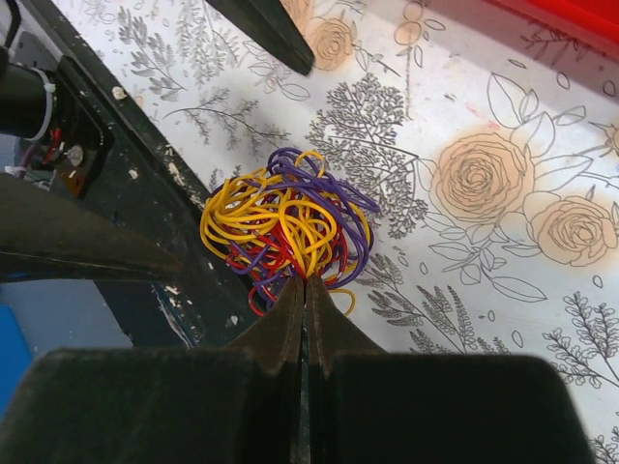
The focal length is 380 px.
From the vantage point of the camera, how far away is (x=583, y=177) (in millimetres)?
144

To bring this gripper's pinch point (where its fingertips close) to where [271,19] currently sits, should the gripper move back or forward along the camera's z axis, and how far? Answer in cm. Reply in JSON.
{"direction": "back", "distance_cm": 4.4}

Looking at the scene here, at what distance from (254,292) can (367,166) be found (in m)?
0.10

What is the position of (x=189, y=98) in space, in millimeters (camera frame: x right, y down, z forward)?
(-83, -95, 259)

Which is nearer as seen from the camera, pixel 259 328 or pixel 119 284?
pixel 259 328

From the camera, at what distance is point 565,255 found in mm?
147

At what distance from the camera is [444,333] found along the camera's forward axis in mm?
172

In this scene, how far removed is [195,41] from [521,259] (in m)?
0.24

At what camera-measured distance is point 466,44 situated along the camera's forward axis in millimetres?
166

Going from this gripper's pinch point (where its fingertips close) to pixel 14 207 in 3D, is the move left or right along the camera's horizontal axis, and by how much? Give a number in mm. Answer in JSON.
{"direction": "left", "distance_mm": 83}

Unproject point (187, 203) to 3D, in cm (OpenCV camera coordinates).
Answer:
(-8.9, -2.4, 27.4)

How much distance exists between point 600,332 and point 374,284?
3.60 inches

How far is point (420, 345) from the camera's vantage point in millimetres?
177

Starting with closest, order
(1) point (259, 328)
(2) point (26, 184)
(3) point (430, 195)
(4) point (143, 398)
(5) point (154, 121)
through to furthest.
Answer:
(4) point (143, 398) < (1) point (259, 328) < (2) point (26, 184) < (3) point (430, 195) < (5) point (154, 121)

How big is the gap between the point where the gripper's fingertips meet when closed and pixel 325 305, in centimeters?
4.0

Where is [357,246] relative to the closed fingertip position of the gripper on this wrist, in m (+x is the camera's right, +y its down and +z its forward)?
(0.022, -0.015, 0.014)

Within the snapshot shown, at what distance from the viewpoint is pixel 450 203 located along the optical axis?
0.558ft

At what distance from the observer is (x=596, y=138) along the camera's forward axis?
14.2 centimetres

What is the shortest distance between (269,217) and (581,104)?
127 mm

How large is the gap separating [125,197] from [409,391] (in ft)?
1.04

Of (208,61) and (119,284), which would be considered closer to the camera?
(208,61)

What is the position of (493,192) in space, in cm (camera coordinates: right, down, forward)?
(7.8, -1.8, 16.1)

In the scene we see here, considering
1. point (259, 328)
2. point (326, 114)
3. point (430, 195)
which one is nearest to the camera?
point (259, 328)

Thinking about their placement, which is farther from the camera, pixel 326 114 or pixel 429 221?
pixel 326 114

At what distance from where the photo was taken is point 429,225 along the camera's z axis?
0.17 m

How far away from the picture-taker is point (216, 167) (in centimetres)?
24.6

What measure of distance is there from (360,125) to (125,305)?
232 mm
